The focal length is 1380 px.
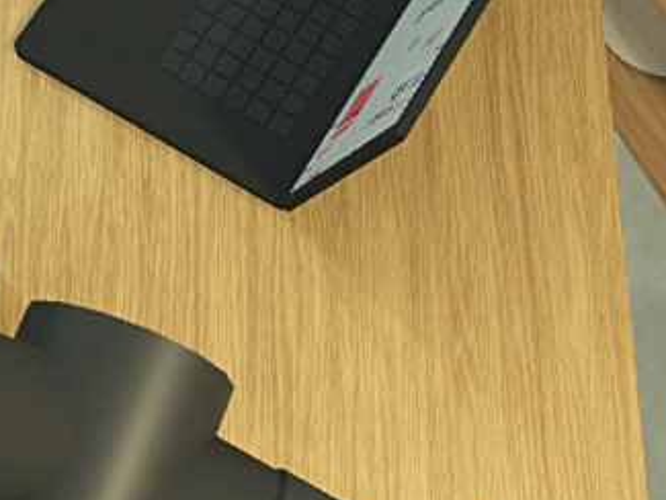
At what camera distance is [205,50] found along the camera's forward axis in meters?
1.027

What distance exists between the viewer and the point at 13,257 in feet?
3.195

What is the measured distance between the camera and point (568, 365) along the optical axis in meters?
1.003

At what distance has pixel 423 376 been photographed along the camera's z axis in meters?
0.987

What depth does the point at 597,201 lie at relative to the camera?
1044 millimetres

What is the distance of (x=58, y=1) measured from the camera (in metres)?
1.025

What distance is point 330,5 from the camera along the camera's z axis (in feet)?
3.451

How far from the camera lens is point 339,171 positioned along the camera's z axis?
0.888 m
